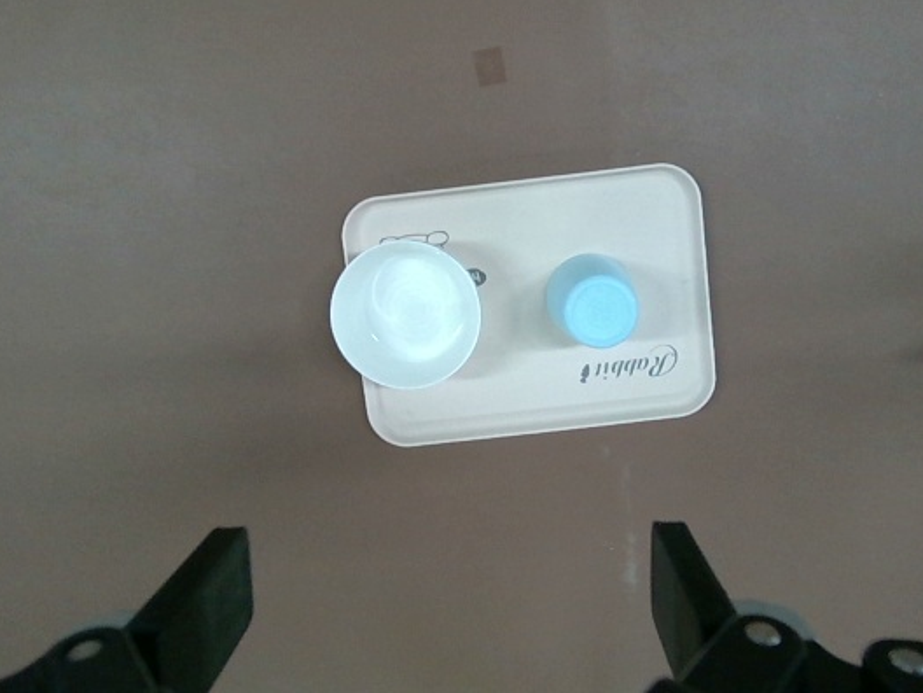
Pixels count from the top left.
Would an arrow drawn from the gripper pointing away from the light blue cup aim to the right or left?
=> left
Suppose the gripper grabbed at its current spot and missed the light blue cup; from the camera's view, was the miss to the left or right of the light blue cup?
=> left
